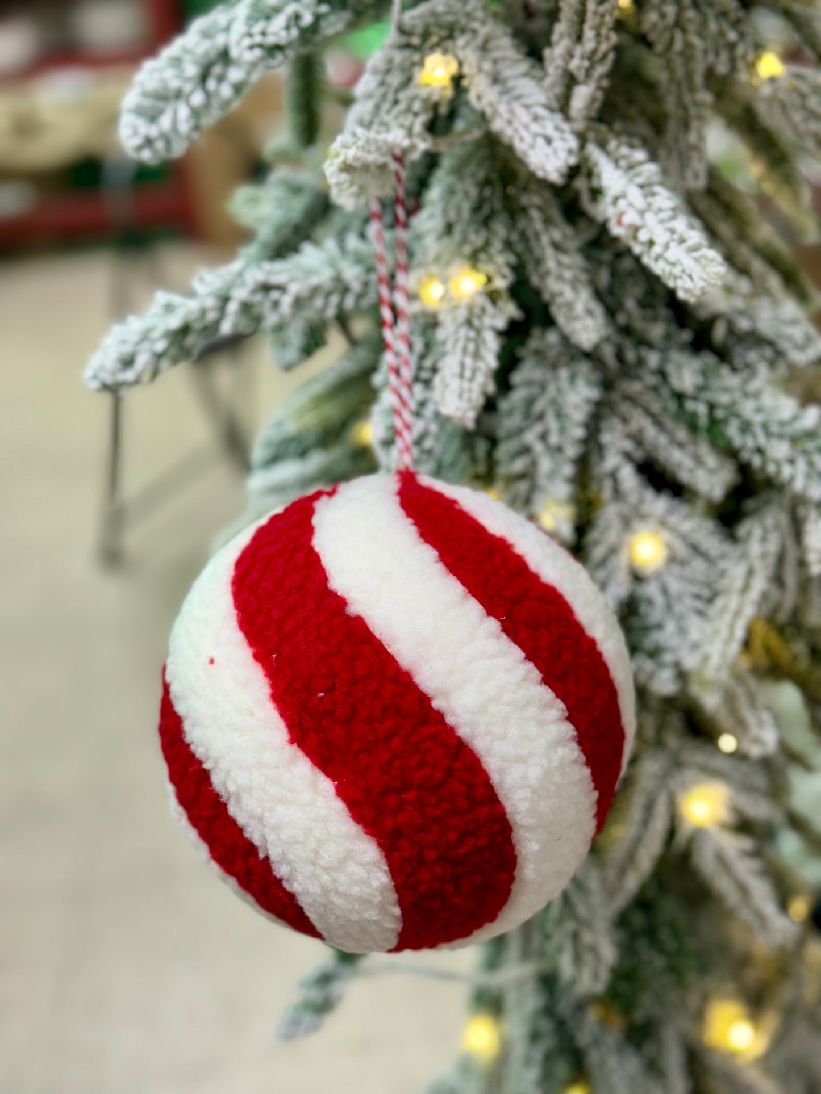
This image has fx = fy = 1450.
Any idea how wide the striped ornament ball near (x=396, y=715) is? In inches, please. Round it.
The width across the striped ornament ball near (x=396, y=715) works out to 4 in.

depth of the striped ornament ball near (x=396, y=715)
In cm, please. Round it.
The striped ornament ball near (x=396, y=715) sits 34 cm from the camera.

